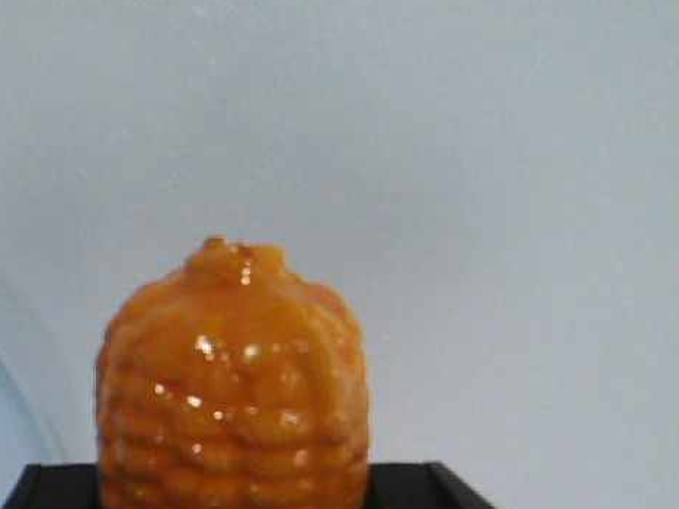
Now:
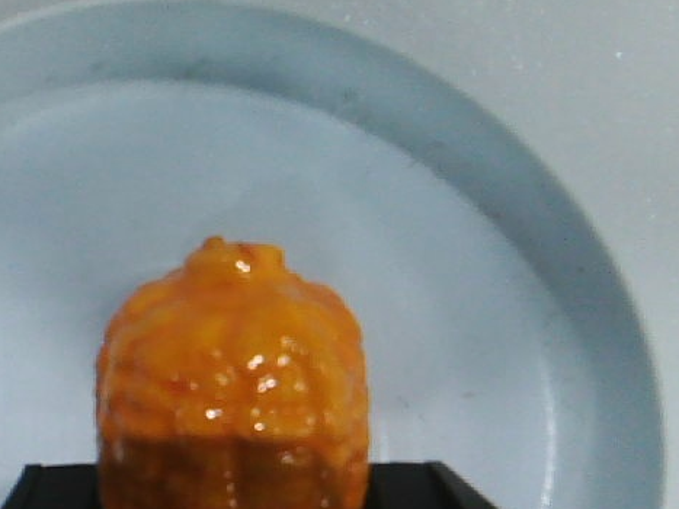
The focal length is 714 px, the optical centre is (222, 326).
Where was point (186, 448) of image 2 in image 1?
moved
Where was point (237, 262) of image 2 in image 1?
moved
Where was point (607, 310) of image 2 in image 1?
out of view
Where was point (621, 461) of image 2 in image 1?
[23, 431]
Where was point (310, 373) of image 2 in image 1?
moved
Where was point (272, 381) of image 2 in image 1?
moved
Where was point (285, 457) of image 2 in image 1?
moved
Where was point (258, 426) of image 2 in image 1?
moved
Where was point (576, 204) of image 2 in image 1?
out of view
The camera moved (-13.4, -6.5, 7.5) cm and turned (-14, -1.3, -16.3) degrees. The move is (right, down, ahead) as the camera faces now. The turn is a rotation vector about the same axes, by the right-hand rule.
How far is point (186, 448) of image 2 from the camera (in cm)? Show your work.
Match in image 1: it moved, so can't triangulate
Depth by eye ≈ 9.6 cm
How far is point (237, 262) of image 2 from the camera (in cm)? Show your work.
Match in image 1: it moved, so can't triangulate
Depth by eye ≈ 10.4 cm
